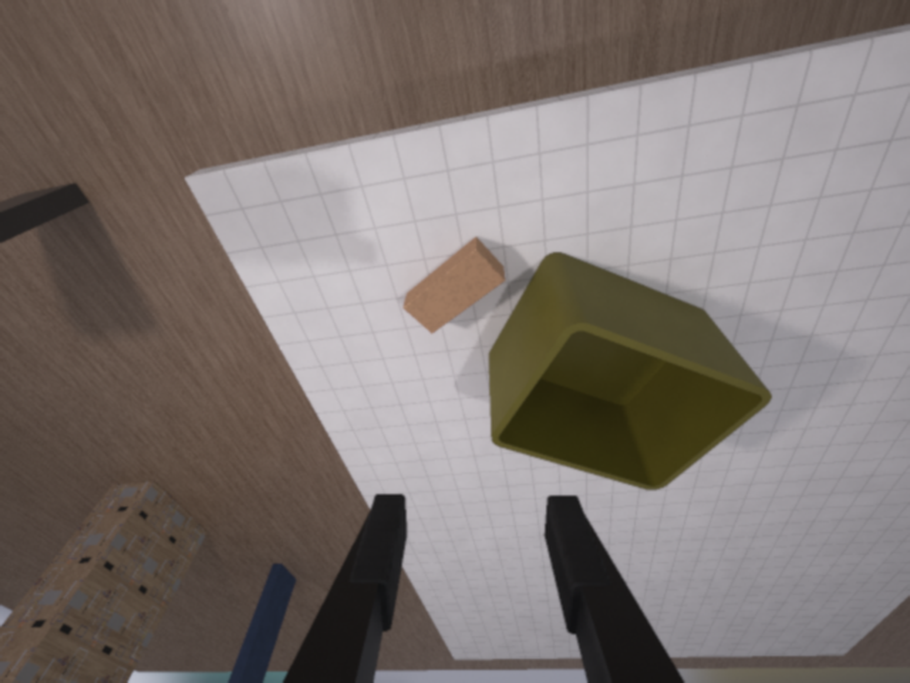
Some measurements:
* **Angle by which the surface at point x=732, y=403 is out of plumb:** 0 deg
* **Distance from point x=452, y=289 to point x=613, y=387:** 23 centimetres
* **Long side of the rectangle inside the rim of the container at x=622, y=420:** 17 centimetres
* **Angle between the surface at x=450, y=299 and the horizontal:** 0 deg
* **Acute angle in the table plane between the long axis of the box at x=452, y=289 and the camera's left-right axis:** 42 deg
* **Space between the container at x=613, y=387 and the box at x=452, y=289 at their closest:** 3 centimetres
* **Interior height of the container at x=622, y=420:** 11 centimetres
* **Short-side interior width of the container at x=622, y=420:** 14 centimetres
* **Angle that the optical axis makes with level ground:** 53 deg
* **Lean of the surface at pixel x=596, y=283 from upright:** 0 deg
